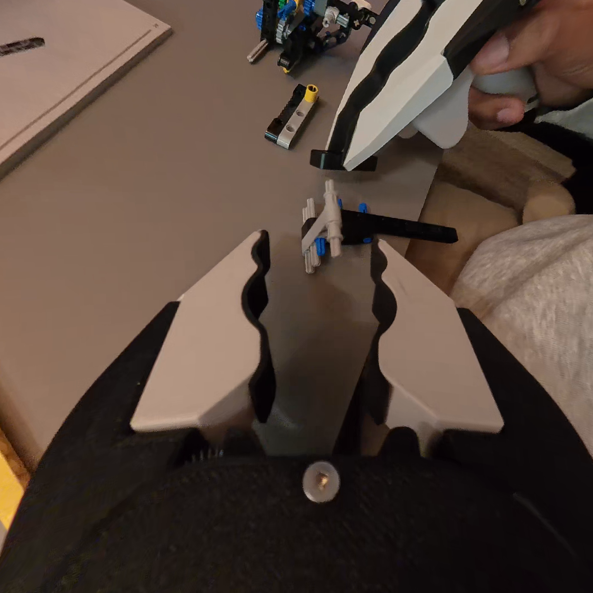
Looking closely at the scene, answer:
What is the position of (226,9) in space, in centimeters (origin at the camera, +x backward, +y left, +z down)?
(-22.2, 5.1, -21.7)

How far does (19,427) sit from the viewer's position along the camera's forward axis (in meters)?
0.129

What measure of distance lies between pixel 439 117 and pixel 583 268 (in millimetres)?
107

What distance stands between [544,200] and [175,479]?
311 millimetres

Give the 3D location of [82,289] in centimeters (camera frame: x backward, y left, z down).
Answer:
(-14.6, 9.1, -0.5)

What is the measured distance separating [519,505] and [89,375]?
146 mm

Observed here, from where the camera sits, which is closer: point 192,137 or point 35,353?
point 35,353

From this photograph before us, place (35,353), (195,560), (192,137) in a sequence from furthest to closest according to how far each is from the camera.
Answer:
(192,137)
(35,353)
(195,560)

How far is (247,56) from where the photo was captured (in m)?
0.205

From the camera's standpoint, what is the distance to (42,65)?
0.572 feet

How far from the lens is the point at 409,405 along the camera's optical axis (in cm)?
6.6

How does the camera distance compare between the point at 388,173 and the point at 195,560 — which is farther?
the point at 388,173

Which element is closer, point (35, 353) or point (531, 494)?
point (531, 494)

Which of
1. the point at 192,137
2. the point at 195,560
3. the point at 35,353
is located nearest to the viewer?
the point at 195,560

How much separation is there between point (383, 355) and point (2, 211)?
0.580ft

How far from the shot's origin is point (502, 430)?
0.060 metres

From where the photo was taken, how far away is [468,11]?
119 mm

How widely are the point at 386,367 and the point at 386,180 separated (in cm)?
16.1

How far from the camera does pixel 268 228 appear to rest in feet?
0.563

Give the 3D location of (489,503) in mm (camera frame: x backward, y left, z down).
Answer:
(-48, -30, 31)

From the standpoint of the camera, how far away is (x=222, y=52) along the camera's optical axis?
207 millimetres

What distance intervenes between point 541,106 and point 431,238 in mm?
130

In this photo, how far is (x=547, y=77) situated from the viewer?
6.41 inches
